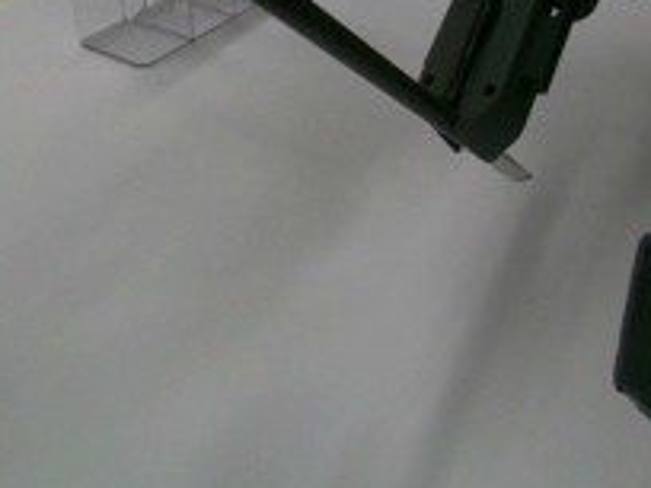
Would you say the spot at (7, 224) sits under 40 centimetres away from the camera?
yes
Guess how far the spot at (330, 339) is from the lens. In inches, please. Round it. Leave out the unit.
10
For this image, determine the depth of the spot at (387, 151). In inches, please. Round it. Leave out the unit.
13
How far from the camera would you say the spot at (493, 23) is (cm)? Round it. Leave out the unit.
19
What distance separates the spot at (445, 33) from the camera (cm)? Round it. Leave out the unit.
19
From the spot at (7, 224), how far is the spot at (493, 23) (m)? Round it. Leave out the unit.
0.21
